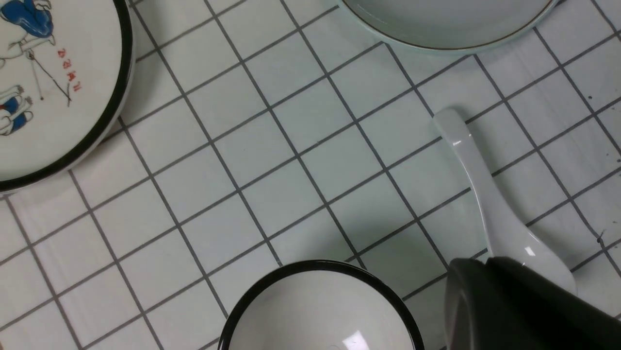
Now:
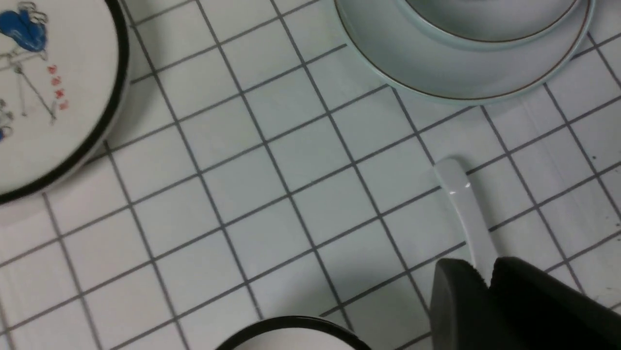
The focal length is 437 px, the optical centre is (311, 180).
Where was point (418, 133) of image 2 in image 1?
[415, 87]
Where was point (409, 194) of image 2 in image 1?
[411, 146]
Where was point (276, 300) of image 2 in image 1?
[296, 253]
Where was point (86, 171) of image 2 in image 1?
[105, 148]
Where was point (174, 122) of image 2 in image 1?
[182, 95]
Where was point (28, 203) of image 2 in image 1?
[57, 180]
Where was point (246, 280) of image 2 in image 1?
[266, 237]
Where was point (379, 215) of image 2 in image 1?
[385, 168]
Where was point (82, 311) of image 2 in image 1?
[120, 276]
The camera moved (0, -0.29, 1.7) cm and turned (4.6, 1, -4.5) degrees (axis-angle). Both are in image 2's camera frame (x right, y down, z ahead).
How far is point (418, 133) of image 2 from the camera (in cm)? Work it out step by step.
Match in image 1: (415, 87)
Lens distortion: small
With the camera's turn undone = (415, 87) rotated by (-4.6, -1, 4.5) degrees = (411, 131)
Parallax in x = 411 − 418 = -7 px, too small to triangulate
Depth ≈ 29.9 cm
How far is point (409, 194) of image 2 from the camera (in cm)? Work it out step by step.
Match in image 1: (411, 146)
Lens distortion: small
With the camera's turn undone = (411, 146) rotated by (-4.6, -1, 4.5) degrees = (404, 189)
Parallax in x = 404 − 409 = -5 px, too small to triangulate
Depth ≈ 29.1 cm
